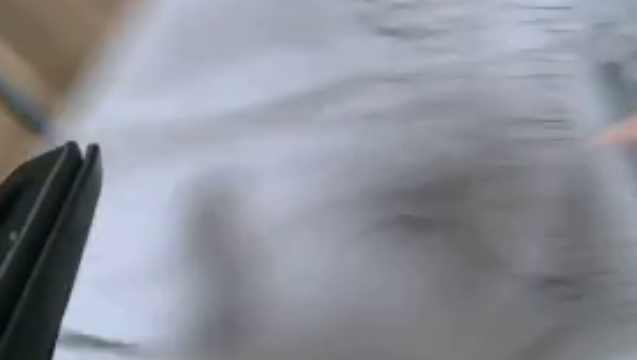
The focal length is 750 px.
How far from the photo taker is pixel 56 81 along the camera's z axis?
0.741 metres

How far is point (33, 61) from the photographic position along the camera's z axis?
28.29 inches

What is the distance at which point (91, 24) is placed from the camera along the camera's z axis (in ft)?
2.558

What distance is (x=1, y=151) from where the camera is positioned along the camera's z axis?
763 millimetres
